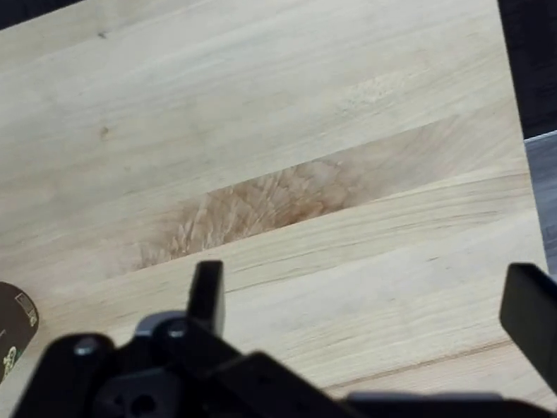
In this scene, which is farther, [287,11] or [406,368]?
[406,368]

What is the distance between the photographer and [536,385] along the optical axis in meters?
0.42

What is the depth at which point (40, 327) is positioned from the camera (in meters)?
0.42

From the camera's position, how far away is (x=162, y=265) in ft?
1.32

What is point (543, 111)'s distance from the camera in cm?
123.8

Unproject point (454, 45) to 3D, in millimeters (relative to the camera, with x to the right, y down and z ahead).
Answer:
(121, -112, 363)

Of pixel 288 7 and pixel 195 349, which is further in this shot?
pixel 288 7

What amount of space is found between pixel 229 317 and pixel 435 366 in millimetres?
172

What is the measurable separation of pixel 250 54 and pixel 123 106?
99 millimetres

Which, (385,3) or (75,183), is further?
(75,183)

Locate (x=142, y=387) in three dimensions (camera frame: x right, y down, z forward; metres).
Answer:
(-0.029, 0.039, 0.110)

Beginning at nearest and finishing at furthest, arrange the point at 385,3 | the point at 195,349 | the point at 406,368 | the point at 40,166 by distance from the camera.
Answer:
the point at 195,349
the point at 385,3
the point at 40,166
the point at 406,368

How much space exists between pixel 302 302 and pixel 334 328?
35mm

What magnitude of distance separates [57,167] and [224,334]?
7.19 inches

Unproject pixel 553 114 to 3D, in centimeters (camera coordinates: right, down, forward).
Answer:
(64.4, -22.2, 123.8)

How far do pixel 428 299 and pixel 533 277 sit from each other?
27.1 cm

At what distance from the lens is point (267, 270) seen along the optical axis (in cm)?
40.3

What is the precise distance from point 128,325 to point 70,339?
0.33 metres

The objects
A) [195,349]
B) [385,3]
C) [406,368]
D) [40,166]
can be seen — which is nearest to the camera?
[195,349]

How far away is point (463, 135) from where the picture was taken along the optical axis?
376 mm

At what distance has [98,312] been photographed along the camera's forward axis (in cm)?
41.3

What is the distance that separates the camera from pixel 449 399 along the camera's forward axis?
3.76 inches

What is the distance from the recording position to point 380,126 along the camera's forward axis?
0.38 meters
